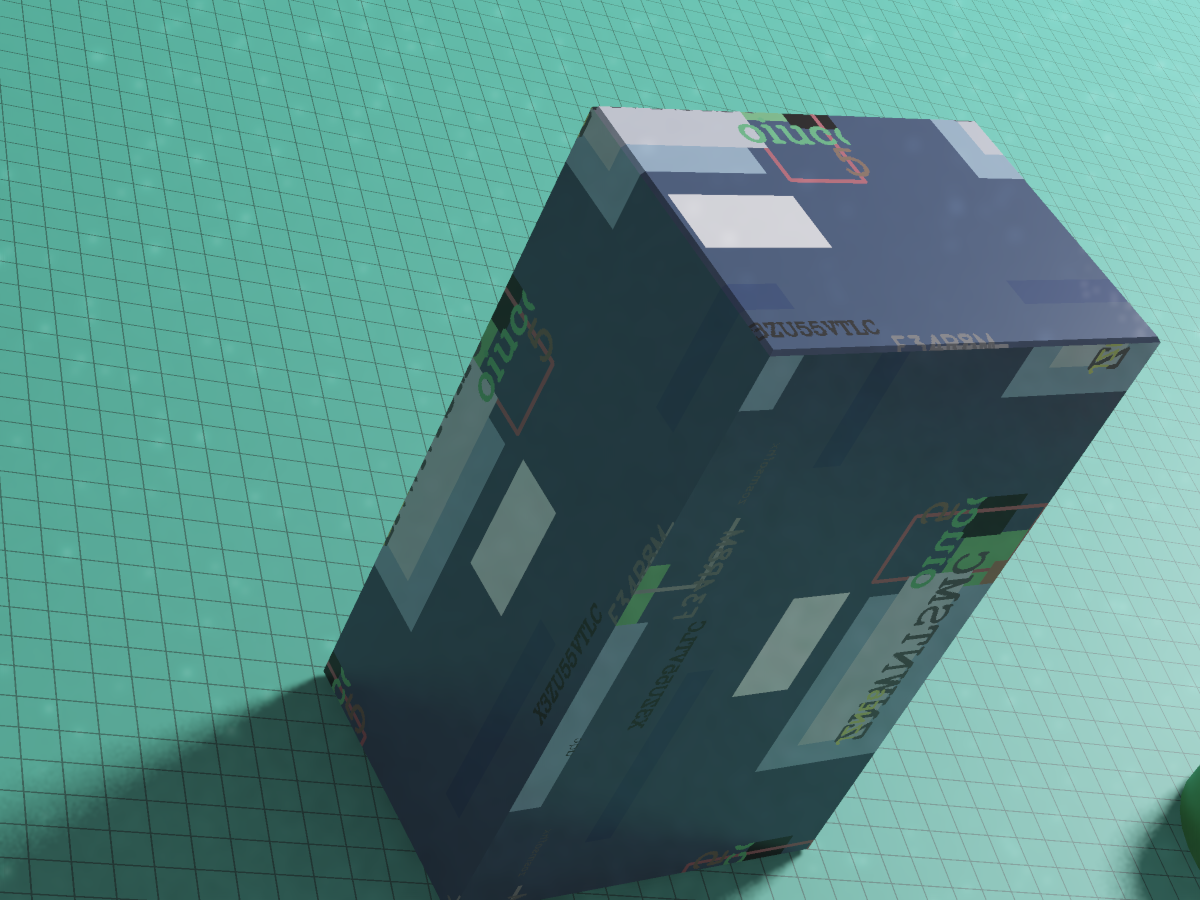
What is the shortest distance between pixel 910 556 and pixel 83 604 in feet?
0.577

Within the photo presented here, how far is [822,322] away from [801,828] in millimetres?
163

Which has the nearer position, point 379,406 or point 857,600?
point 857,600

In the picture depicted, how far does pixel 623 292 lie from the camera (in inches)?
17.24

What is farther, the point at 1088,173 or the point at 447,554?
the point at 1088,173

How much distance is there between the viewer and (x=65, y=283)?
23.50 inches

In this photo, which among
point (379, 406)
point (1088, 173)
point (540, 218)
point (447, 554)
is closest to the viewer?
point (540, 218)

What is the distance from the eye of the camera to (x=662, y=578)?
0.441 m

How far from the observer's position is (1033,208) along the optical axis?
18.87 inches

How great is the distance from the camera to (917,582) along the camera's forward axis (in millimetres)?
486

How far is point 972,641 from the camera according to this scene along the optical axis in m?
0.634

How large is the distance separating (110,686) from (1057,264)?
0.689 ft

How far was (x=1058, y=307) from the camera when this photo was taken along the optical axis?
1.490 feet

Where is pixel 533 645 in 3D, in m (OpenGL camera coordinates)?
(-0.013, -0.037, -0.467)

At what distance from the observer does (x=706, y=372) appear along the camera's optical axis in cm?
42.0

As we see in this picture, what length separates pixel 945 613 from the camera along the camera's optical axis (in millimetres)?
501

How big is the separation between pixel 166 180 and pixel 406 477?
4.48 inches

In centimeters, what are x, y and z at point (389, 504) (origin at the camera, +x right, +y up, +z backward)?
(-5.0, -1.3, -58.4)

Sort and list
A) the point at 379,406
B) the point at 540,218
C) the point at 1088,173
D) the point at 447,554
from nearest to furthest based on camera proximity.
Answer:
the point at 540,218 → the point at 447,554 → the point at 379,406 → the point at 1088,173

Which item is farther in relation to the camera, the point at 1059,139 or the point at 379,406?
the point at 1059,139

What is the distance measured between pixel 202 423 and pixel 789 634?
0.171 metres

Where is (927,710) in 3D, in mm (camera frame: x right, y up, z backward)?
(81, -64, -606)

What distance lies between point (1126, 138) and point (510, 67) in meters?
0.257
